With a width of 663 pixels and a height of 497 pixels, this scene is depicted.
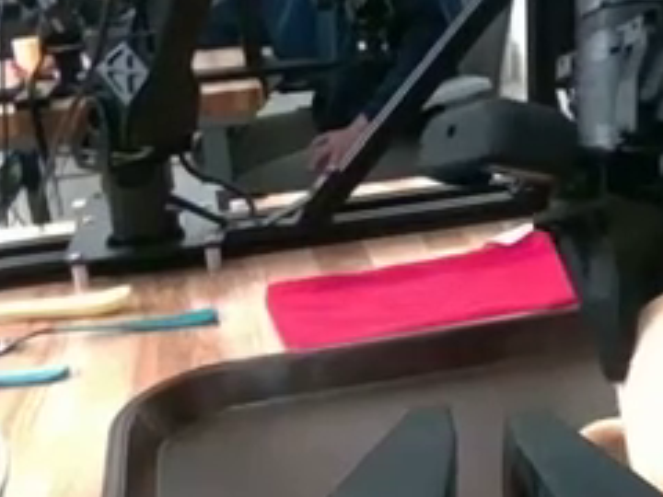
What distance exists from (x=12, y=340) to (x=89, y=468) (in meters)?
0.204

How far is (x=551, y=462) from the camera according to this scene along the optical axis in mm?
86

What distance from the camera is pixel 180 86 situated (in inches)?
27.92

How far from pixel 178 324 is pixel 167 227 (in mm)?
155

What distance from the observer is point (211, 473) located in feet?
1.488

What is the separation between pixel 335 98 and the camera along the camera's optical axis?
210.2 centimetres

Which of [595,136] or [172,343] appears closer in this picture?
[595,136]

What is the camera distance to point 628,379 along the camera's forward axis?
0.370 m

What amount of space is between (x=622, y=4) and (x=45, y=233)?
1.971ft

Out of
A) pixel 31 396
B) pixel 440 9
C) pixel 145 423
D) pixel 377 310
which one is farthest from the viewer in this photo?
pixel 440 9

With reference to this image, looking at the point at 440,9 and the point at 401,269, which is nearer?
the point at 401,269

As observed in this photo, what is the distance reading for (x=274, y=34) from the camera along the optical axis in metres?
2.222

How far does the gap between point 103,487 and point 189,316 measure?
9.75 inches

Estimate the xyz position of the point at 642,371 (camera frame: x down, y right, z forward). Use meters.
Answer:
(0.051, 0.130, 0.363)

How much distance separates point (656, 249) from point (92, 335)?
420 millimetres

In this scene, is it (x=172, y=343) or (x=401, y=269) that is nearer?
(x=172, y=343)

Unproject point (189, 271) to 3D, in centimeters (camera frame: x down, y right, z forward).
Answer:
(2.0, -11.6, 75.0)

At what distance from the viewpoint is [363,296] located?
25.57 inches

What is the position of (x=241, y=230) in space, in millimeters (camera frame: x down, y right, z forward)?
(-15, -75, 776)

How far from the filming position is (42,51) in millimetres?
1821

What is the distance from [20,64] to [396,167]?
1.265 metres

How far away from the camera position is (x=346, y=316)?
0.620 m

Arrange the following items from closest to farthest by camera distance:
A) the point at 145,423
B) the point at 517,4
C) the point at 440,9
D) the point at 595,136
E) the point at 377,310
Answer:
the point at 595,136, the point at 145,423, the point at 377,310, the point at 517,4, the point at 440,9
